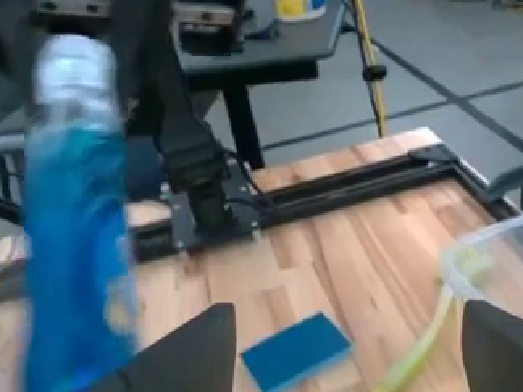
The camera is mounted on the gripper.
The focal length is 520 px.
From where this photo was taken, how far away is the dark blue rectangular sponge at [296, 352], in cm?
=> about 55.2 centimeters
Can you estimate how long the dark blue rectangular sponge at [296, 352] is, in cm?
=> about 10.3 centimeters
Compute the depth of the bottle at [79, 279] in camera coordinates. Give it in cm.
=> about 19.1 centimeters
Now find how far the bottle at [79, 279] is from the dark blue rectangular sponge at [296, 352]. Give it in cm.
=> about 38.4 centimeters
